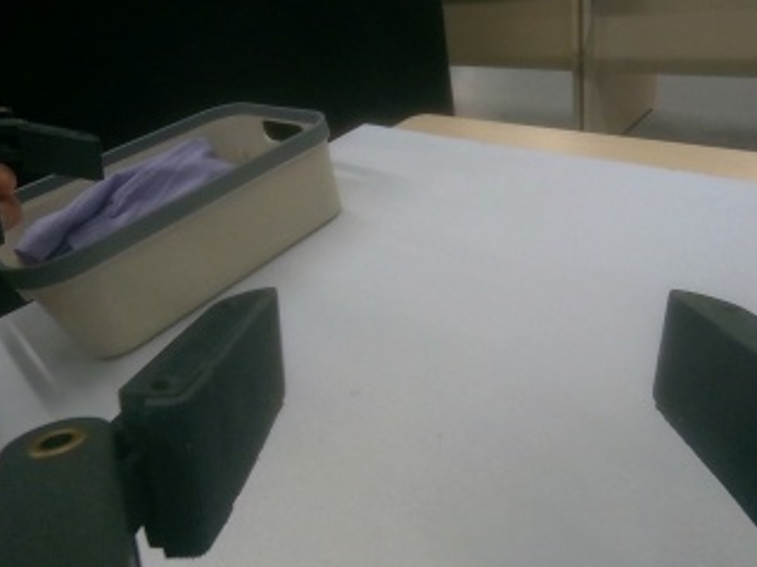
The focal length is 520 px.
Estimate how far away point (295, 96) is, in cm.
125.1
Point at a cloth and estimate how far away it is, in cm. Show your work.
Position in the image: (119, 200)
Edges: (18, 251), (211, 154)
Apparent span = √((211 - 18)² + (251 - 154)²) = 216 px
True span ≈ 19.2 cm
Distance = focal length · true span / apparent span = 520 · 19.2 / 216 = 46.2 cm
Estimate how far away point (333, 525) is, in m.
0.239
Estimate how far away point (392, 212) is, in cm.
47.4
